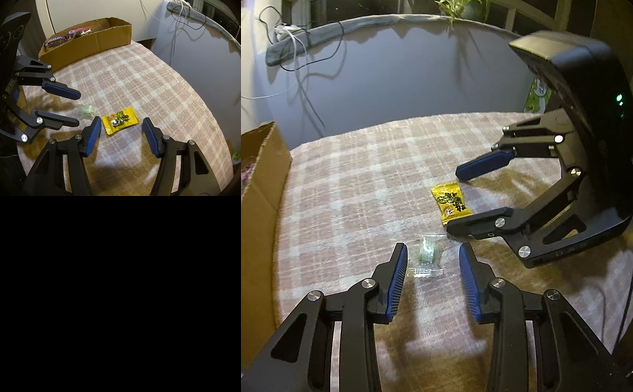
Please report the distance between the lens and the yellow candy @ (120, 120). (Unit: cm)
Relative to the camera, the yellow candy @ (120, 120) sits at a depth of 12.3 centimetres.

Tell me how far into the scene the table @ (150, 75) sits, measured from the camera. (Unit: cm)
The distance between the lens and the table @ (150, 75) is 17.5 centimetres.

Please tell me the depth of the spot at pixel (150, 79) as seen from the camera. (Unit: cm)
The camera sees the spot at pixel (150, 79) at a depth of 17.0 centimetres.

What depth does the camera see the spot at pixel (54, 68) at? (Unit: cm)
The distance between the lens and the spot at pixel (54, 68) is 18.1 centimetres.

